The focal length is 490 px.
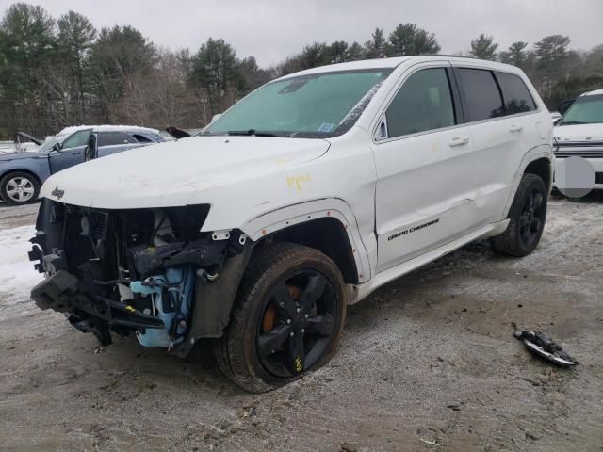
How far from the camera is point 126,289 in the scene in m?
2.48

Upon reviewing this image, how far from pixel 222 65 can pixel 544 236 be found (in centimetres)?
4256

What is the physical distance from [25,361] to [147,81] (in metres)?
38.5

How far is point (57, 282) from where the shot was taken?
8.01ft

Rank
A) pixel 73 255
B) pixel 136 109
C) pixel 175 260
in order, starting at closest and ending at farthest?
1. pixel 175 260
2. pixel 73 255
3. pixel 136 109

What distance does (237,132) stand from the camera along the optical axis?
357 cm

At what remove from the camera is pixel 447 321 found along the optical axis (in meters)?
3.64

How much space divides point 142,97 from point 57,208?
36020mm

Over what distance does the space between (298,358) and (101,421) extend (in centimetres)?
111

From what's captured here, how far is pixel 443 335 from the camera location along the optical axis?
3.41m

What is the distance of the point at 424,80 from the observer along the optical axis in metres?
3.65

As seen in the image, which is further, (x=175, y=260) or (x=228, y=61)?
(x=228, y=61)

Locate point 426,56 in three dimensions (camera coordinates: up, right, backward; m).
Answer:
(1.32, 0.97, -3.79)

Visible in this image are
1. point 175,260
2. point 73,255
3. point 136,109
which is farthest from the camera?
point 136,109

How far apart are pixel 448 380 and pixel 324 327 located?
30.7 inches

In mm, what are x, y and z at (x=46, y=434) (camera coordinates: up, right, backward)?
(-1071, -1308, -2490)

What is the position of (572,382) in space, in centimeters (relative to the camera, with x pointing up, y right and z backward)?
(-89, 154, -276)

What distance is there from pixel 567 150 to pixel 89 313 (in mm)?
7865

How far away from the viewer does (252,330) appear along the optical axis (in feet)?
8.32

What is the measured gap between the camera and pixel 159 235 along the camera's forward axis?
2.46 metres

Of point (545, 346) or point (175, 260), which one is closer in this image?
point (175, 260)

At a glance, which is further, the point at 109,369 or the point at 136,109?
the point at 136,109

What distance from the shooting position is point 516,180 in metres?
4.57
